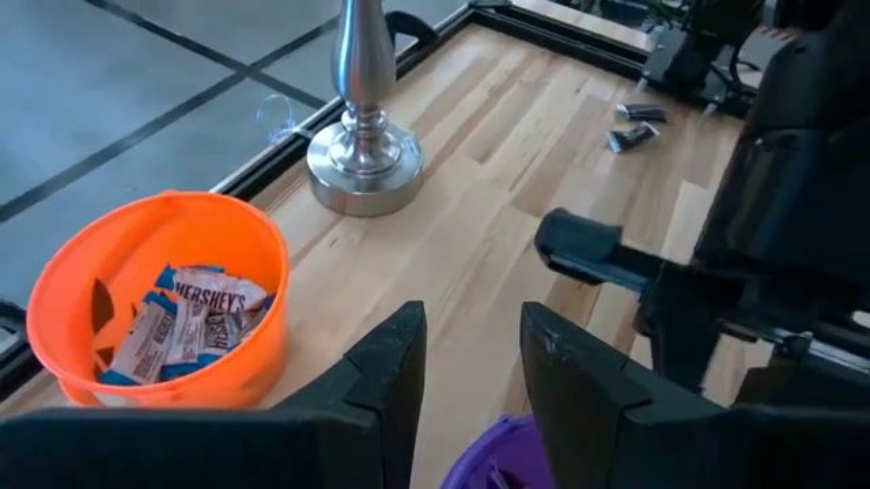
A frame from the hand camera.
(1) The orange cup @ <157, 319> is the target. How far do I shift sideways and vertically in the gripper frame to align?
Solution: left 0.220 meters, down 0.106 meters
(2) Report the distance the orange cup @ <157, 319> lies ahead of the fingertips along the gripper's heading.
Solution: 0.191 meters
